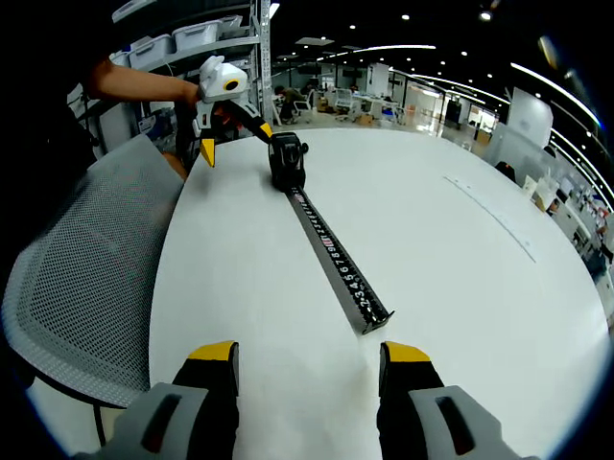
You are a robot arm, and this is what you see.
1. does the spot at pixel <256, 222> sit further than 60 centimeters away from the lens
no
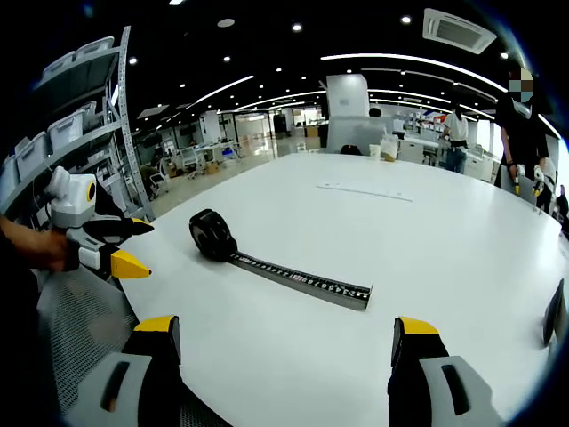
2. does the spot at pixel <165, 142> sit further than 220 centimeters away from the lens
yes
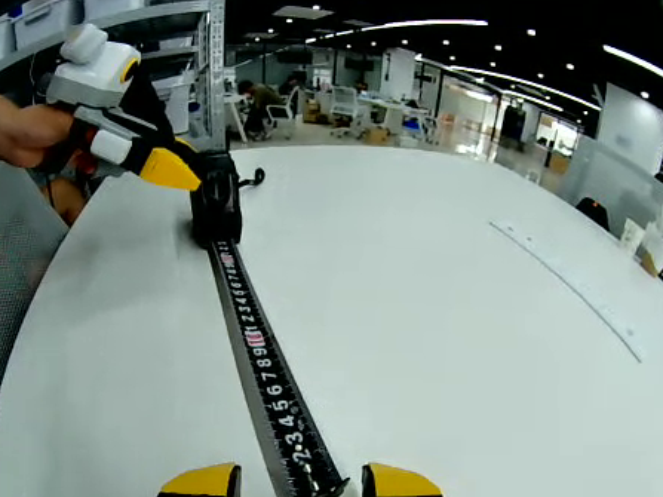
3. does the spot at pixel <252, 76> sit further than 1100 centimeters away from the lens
no
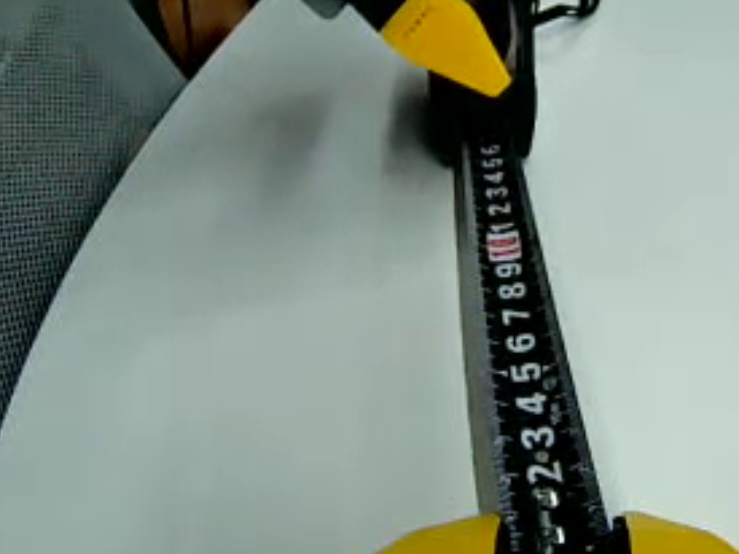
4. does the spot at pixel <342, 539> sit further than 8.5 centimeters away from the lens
yes
